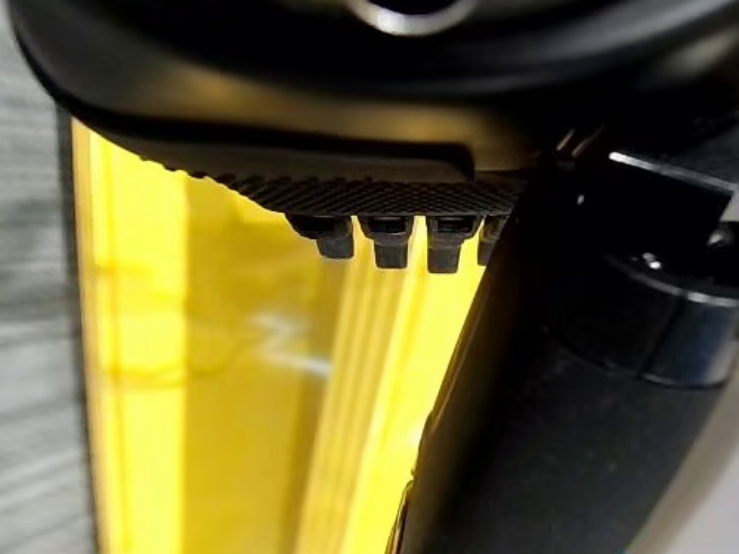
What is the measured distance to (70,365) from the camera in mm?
780

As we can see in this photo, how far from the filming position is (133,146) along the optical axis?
0.244 feet

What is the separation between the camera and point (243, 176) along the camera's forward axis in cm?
7.7

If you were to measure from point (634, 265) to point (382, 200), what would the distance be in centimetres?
4.5

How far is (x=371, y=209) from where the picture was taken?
0.090 meters

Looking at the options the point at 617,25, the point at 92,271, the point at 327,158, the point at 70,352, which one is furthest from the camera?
the point at 70,352

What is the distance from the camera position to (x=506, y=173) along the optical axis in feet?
0.222

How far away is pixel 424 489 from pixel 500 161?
0.061m

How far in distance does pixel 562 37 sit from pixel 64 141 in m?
0.755

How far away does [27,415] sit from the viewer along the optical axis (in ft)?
2.505

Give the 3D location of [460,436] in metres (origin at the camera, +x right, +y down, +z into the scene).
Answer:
(0.016, 0.028, 0.075)

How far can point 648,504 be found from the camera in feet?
0.217

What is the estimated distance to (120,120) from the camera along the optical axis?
6.9cm

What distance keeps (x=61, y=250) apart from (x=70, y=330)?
5.22 inches

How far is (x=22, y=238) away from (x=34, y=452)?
365 millimetres

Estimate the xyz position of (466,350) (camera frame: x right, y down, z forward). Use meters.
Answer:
(0.017, 0.013, 0.075)

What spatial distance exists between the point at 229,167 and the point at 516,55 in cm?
4.5

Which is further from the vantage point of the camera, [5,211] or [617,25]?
[5,211]

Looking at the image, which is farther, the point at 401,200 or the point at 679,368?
the point at 401,200

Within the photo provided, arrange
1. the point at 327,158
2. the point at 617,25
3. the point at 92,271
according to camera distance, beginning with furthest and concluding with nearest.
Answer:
the point at 92,271
the point at 327,158
the point at 617,25

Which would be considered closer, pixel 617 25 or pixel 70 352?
pixel 617 25

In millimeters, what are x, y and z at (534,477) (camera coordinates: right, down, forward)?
(27, 33, 69)

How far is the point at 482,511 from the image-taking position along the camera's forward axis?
73 mm
